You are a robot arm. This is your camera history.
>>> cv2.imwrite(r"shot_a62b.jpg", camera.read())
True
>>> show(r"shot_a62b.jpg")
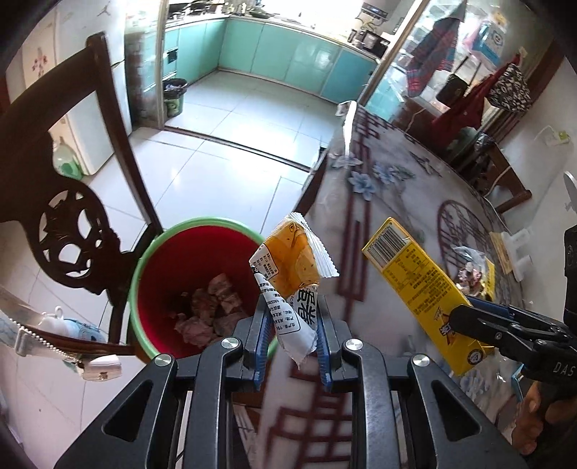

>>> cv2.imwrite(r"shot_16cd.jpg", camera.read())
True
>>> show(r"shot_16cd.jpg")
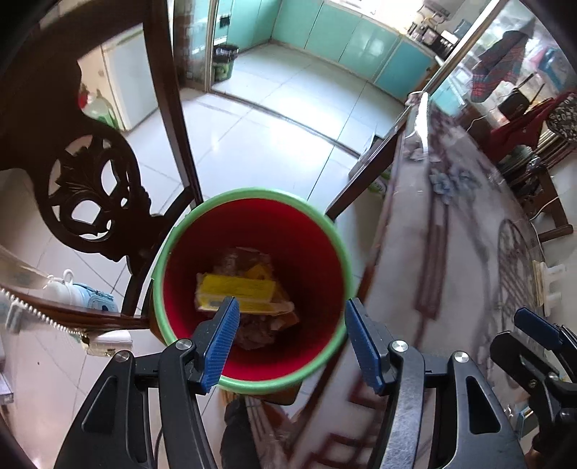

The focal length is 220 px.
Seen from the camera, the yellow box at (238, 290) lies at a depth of twelve inches.
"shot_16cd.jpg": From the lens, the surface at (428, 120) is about fourteen inches away.
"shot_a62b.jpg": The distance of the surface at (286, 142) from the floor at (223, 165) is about twenty-two inches.
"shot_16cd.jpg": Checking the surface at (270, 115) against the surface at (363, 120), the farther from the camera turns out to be the surface at (363, 120).
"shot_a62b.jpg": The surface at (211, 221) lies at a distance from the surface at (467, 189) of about thirty-three inches.
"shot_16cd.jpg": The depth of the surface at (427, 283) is eight inches.
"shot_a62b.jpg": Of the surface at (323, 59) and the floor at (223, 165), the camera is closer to the floor at (223, 165).
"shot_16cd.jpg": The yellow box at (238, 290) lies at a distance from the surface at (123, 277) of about thirty-two inches.
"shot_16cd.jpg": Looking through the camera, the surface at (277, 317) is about fifteen inches away.
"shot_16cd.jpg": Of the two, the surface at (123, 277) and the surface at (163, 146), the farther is the surface at (163, 146).
